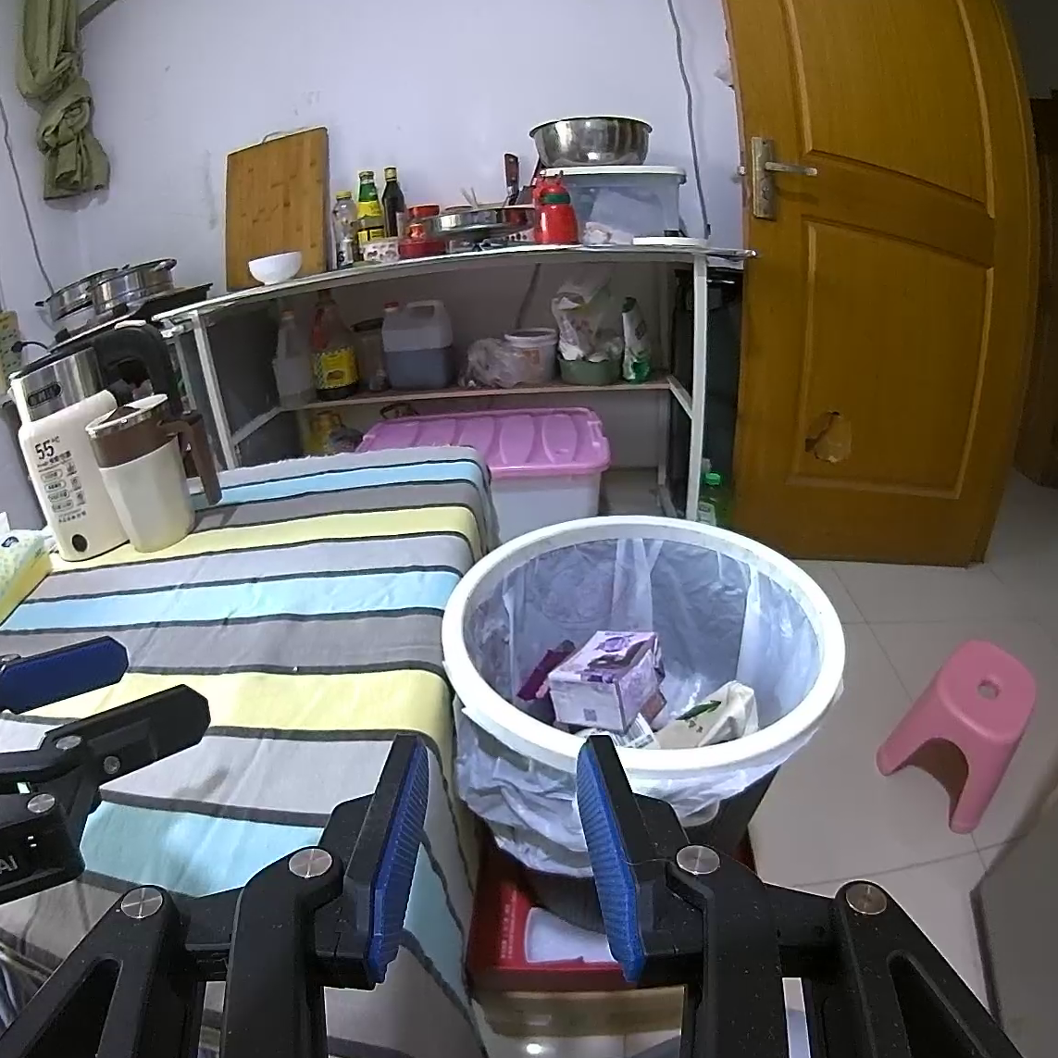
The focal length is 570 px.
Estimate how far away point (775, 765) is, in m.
0.238
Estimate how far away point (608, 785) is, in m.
0.102
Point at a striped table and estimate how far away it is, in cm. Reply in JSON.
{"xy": [279, 582], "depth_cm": 40.8}
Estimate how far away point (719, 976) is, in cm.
5.6
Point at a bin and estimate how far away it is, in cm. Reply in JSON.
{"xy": [824, 655], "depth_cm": 28.6}
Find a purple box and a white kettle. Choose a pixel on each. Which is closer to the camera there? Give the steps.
Purple box: pixel (608, 686), depth: about 34.4 cm
White kettle: pixel (62, 479), depth: about 44.4 cm
Depths: 34.4 < 44.4
Closer to the camera: purple box
